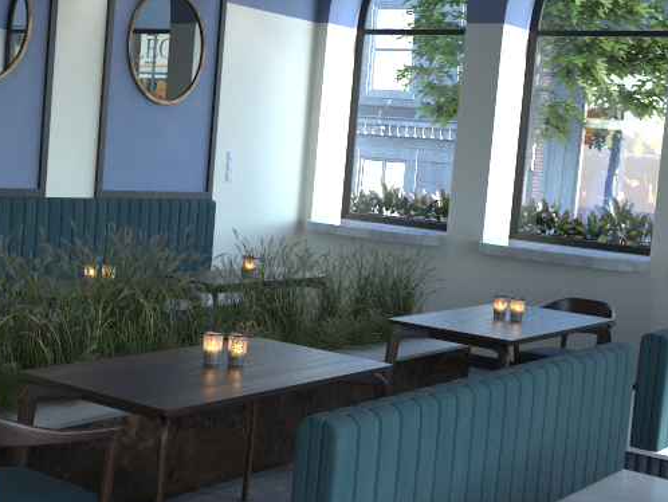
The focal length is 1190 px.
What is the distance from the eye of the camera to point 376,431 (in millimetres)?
3133

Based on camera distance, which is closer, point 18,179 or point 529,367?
point 529,367

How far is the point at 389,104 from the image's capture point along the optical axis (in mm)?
10434

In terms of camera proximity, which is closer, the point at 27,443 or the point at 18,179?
the point at 27,443

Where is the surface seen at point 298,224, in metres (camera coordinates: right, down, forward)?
(-0.31, -0.23, 10.34)

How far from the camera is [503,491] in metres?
3.87

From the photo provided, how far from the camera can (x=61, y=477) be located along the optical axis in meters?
4.70

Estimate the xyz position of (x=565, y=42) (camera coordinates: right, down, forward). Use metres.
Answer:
(1.81, -1.65, 9.57)

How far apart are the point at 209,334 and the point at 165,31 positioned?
449 centimetres

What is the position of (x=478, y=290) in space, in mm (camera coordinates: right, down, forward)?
(1122, 309, 9491)

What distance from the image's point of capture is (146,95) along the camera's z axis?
8.47 meters

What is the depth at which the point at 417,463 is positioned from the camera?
336cm

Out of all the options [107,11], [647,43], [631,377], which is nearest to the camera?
[631,377]

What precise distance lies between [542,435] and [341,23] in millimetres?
6779

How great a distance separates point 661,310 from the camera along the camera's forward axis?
873 centimetres

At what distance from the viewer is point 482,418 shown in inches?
145

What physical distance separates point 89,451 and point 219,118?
4.80 metres

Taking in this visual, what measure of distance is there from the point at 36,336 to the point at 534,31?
5.90 m

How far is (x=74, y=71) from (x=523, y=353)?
11.4ft

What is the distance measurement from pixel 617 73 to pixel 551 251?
158 cm

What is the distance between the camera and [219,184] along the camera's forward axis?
9340 millimetres

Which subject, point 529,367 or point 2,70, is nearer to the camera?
point 529,367

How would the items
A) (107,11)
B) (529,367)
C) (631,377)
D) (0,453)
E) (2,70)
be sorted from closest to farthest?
(529,367), (0,453), (631,377), (2,70), (107,11)
